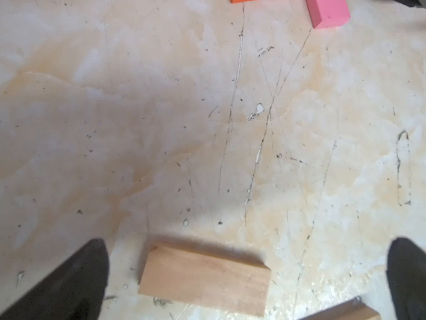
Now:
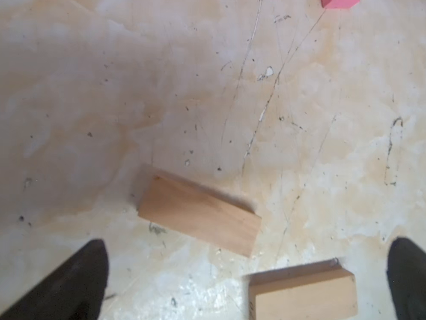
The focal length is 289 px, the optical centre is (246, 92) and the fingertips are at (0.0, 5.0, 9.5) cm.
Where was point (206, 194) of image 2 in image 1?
[208, 256]
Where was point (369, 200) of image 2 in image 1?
[384, 225]
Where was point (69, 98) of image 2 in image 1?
[54, 177]
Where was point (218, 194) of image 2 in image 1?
[222, 250]
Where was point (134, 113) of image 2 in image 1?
[124, 180]
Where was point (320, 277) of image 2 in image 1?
out of view
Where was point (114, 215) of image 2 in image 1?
[114, 294]
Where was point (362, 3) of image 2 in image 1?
[351, 18]
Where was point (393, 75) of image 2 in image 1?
[390, 86]
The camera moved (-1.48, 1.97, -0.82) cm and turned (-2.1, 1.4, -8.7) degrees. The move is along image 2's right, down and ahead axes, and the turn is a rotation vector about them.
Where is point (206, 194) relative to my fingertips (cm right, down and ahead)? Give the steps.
Same point in image 1: (208, 256)
Lens distortion: small, but non-square pixels can throw off triangulation
Estimated depth ≈ 18.3 cm
Right of the camera ≈ -2.5 cm
Down from the camera ≈ 6.1 cm
From the fingertips = (right, down, depth) - fingertips = (-2.5, 6.1, 18.3) - (0.0, 5.0, 9.5) = (-2.5, 1.1, 8.8) cm
Between the fingers? no
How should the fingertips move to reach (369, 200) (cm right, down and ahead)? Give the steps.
Same point in image 1: (384, 225)
Lens distortion: small
With the camera's turn undone = (384, 225) rotated by (2.1, -1.4, 8.7) degrees = (353, 229)
Parallax in y = 229 - 200 = 29 px
Pixels from centre = 229 - 92 = 137 px
Depth = (focal length × move down - pixels from centre × move ahead) / parallax = (289 × 1.97 - 137 × (-0.82)) / 29 = (569.33 - (-112.34)) / 29 = 681.67 / 29 = 23.5 cm
Right of the camera ≈ 10.0 cm
Down from the camera ≈ 8.2 cm
From the fingertips = (right, down, depth) - fingertips = (10.0, 8.2, 23.5) - (0.0, 5.0, 9.5) = (10.0, 3.2, 14.0) cm
Between the fingers? no
